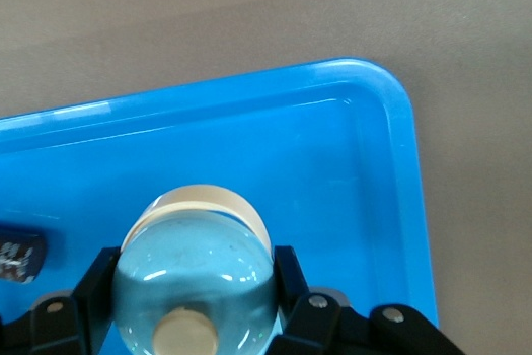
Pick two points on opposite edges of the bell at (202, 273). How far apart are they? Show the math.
Physical span: about 5.3 cm
Endpoints: (115, 273), (274, 273)
Span in pixels = 274 - 115 = 159 px
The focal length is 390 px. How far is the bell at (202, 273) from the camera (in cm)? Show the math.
Distance from the camera = focal length * physical span / span in pixels = 390 * 5.3 / 159 = 13.0 cm
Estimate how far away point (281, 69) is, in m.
0.210
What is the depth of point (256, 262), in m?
0.128
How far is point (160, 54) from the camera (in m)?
0.247
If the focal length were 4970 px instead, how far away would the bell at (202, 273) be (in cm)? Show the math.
Distance from the camera = focal length * physical span / span in pixels = 4970 * 5.3 / 159 = 165.7 cm
